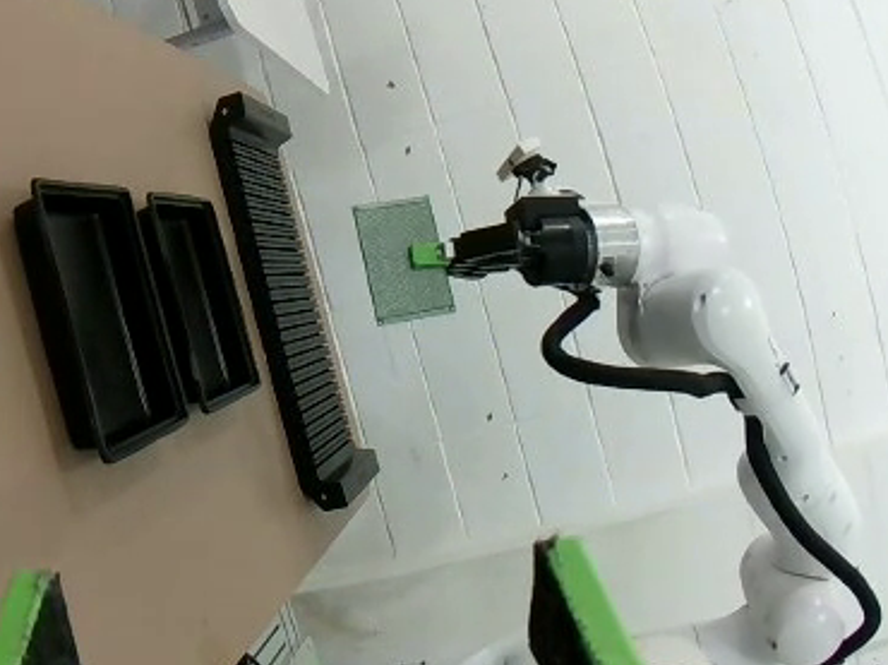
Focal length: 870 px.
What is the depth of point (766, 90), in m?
1.912
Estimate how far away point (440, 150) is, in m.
2.137
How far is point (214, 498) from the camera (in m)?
0.731
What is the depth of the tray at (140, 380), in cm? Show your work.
Physical span ≈ 19.0 cm
Edge pixels: (64, 183), (134, 450)
Apparent span = sqrt((134 - 64)^2 + (450 - 183)^2) = 276 px
Distance from the camera = focal length * physical span / apparent span = 870 * 19.0 / 276 = 59.9 cm
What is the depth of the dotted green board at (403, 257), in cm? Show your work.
Physical span ≈ 11.2 cm
Edge pixels: (392, 202), (416, 317)
Apparent span = sqrt((416 - 392)^2 + (317 - 202)^2) = 117 px
Distance from the camera = focal length * physical span / apparent span = 870 * 11.2 / 117 = 83.3 cm
